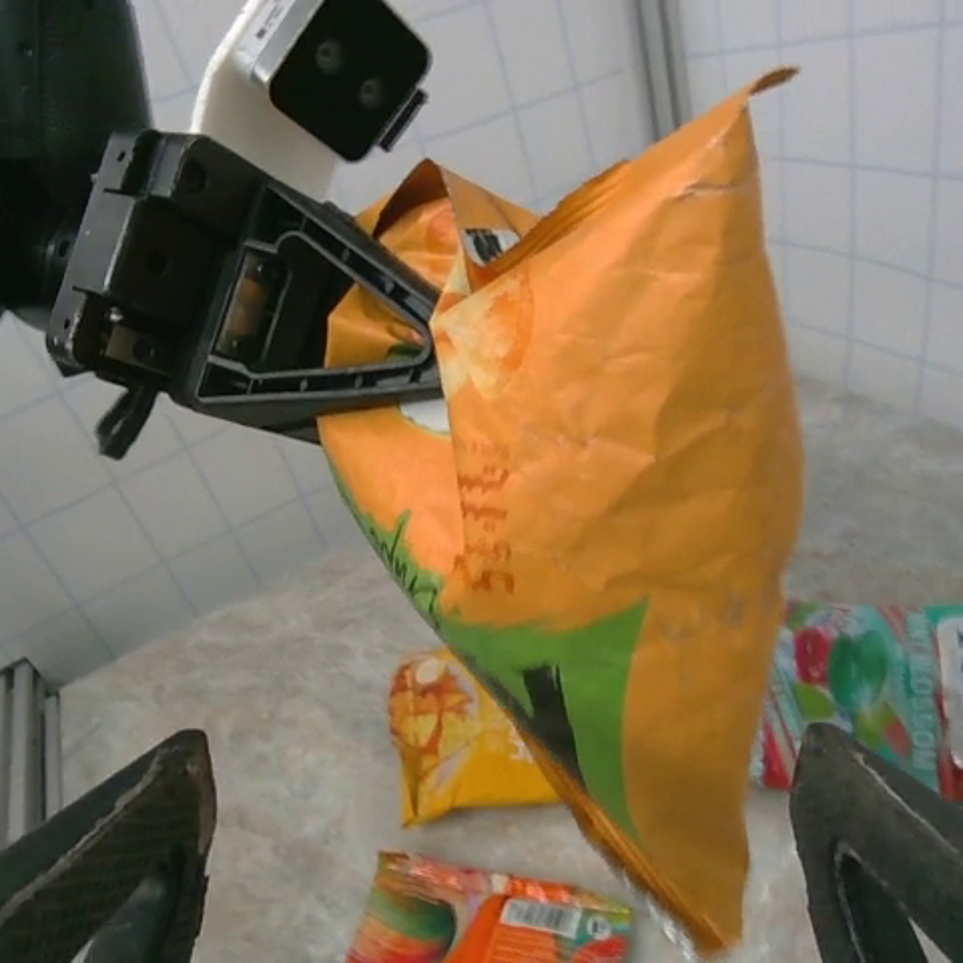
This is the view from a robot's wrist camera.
Estimate the sideways and vertical offset of the orange snack packet at pixel 586,512 from the gripper's line of sight. Answer in meters. Digits only. Positive means right and up.
Answer:
0.015, 0.006
How far ahead, along the approach direction, is the orange snack packet at pixel 586,512 from the gripper fingers? Answer in meters. Digits only.
Answer:
0.055
